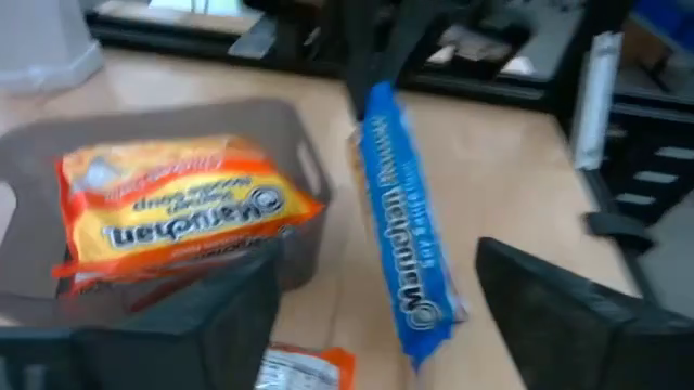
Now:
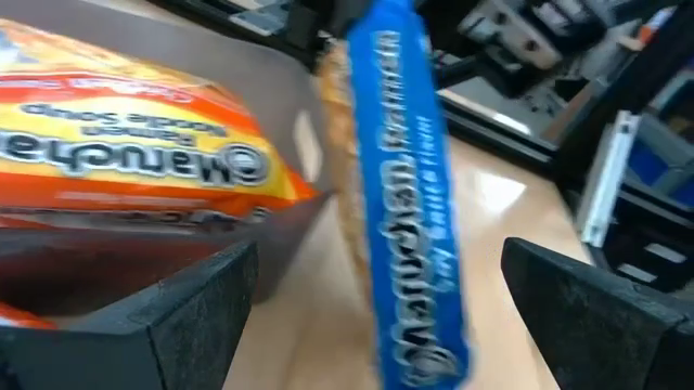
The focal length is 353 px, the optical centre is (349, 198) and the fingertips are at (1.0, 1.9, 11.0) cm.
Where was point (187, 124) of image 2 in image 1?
[223, 183]
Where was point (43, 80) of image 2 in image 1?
[135, 184]
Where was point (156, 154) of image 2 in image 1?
[212, 213]
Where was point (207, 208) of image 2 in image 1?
[252, 236]
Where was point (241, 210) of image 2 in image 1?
[272, 231]
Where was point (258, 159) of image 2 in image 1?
[274, 193]
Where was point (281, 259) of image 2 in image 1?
[310, 252]
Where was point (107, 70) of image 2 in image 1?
[164, 161]
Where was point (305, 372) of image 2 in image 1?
[345, 323]
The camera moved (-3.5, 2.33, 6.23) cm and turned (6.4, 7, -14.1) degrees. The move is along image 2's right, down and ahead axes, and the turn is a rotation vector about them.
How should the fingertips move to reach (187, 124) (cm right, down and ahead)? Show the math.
Match in image 1: (223, 183)
Lens distortion: small
With the camera's turn undone = (223, 183) rotated by (-6.4, -7, 14.1) degrees = (176, 185)
Disparity in y = 185 - 124 = 61 px
Pixels from centre = 185 - 198 = -13 px
Depth = (focal length * move down - pixels from centre * move ahead) / disparity = (353 * 2.33 - (-13) * 6.23) / 61 = (822.49 - (-80.99)) / 61 = 903.48 / 61 = 14.8 cm
Right of the camera = (x - centre x) * depth / focal length = (187 - 349) * 14.8 / 353 = -6.8 cm
Down from the camera = (y - centre y) * depth / focal length = (124 - 198) * 14.8 / 353 = -3.1 cm
From the fingertips = (right, down, depth) - fingertips = (-6.8, -3.1, 14.8) - (1.0, 1.9, 11.0) = (-7.8, -5.0, 3.8) cm
Between the fingers? no
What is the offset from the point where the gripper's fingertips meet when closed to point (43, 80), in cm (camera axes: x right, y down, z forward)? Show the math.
Match in image 1: (135, 184)
Lens distortion: small
With the camera's turn undone = (135, 184) rotated by (-6.4, -7, 14.1) degrees = (79, 162)
Disparity in y = 162 - 80 = 82 px
Pixels from centre = 162 - 198 = -36 px
Depth = (focal length * move down - pixels from centre * move ahead) / disparity = (353 * 2.33 - (-36) * 6.23) / 82 = (822.49 - (-224.28)) / 82 = 1046.77 / 82 = 12.8 cm
Right of the camera: about -11.3 cm
Down from the camera: about -4.3 cm
From the fingertips = (right, down, depth) - fingertips = (-11.3, -4.3, 12.8) - (1.0, 1.9, 11.0) = (-12.3, -6.2, 1.8) cm
Between the fingers? no
